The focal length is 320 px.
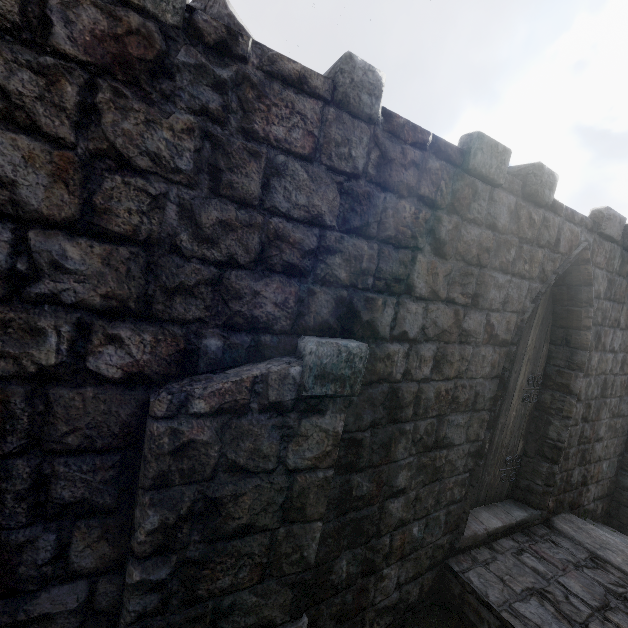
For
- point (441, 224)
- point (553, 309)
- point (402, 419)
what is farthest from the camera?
point (553, 309)

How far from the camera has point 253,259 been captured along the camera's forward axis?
2173 millimetres

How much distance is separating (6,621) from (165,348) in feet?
5.71

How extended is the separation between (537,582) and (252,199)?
5.61 metres

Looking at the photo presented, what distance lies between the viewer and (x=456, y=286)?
324 cm

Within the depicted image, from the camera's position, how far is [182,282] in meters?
2.00

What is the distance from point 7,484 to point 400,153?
334 centimetres

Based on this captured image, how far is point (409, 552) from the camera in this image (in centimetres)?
368

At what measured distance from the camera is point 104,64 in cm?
165

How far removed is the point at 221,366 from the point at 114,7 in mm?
2060

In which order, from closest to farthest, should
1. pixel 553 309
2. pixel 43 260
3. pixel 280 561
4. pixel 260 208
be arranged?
pixel 43 260
pixel 260 208
pixel 280 561
pixel 553 309

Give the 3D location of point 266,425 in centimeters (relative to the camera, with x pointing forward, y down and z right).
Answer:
(213, 74, -32)

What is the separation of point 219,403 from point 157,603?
4.27ft

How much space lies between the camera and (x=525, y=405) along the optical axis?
5.02 meters

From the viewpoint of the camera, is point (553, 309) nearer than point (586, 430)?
Yes

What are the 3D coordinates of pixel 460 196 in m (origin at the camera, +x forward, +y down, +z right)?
(3.01, -1.11, 1.38)

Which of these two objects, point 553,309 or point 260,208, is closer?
point 260,208

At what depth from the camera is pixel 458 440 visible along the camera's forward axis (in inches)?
150

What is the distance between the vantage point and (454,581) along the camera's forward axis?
13.3 feet

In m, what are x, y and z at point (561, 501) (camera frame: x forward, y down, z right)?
(5.50, 3.21, 4.23)

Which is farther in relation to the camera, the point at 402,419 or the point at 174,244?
the point at 402,419

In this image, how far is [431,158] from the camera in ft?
9.01

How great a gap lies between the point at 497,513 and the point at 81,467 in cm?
560
